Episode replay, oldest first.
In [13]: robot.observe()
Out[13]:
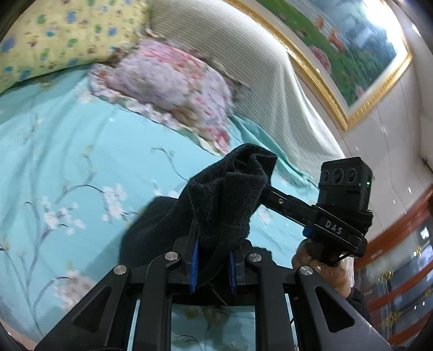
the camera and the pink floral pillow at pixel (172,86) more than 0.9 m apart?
No.

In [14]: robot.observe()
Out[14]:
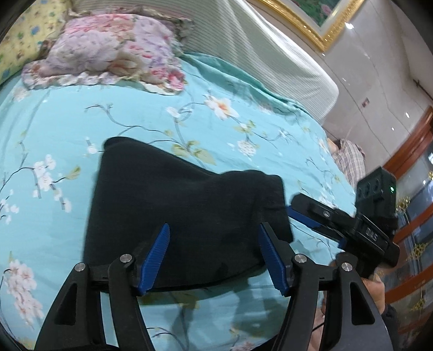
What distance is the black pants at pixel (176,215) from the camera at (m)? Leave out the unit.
0.135

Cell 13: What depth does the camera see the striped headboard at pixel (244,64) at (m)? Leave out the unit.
0.486

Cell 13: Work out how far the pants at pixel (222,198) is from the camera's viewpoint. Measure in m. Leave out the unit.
0.091

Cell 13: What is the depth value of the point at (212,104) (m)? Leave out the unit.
0.482

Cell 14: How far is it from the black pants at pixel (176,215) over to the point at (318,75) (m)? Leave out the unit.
0.920

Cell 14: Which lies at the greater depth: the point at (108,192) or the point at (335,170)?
point at (335,170)

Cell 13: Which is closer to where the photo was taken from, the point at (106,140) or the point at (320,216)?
point at (320,216)

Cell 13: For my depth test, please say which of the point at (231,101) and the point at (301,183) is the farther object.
point at (301,183)

